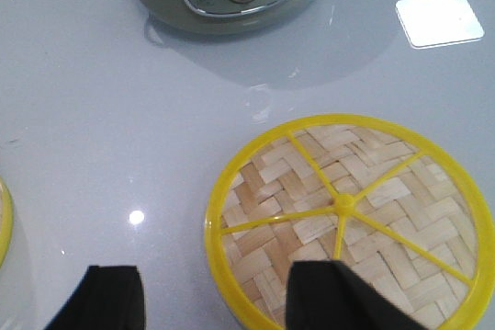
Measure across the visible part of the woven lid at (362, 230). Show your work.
Real size ≈ 21.6 cm
Edges: (207, 243), (491, 220)
Apparent size = sqrt((491 - 207)^2 + (243 - 220)^2) = 285 px
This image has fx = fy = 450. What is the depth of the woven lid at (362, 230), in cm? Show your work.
Depth = focal length * real size / apparent size = 450 * 21.6 / 285 = 34.1 cm
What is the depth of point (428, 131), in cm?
41.9
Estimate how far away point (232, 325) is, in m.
0.349
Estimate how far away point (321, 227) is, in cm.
34.0
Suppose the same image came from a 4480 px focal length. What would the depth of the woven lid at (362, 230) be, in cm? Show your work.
Depth = focal length * real size / apparent size = 4480 * 21.6 / 285 = 339.5 cm
